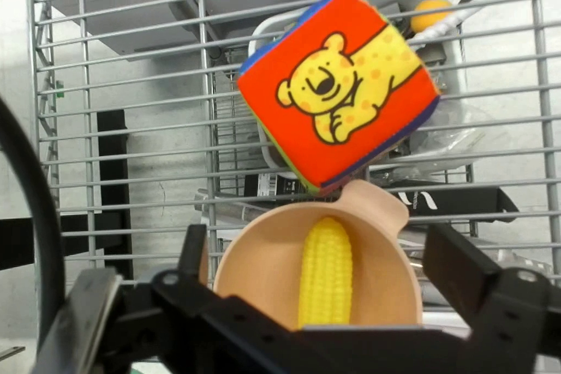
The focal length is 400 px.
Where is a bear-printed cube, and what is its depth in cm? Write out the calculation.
Location: (335, 93)
Opposite edges: (270, 138), (403, 38)
Apparent size = √((403 - 270)² + (138 - 38)²) = 166 px
Actual size ≈ 8.4 cm
Depth = focal length × actual size / apparent size = 400 × 8.4 / 166 = 20.2 cm
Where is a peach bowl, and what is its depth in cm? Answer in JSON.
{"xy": [260, 259], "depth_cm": 27.4}
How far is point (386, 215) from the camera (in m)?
0.237
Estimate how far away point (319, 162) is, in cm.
20.8
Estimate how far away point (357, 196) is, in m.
0.238
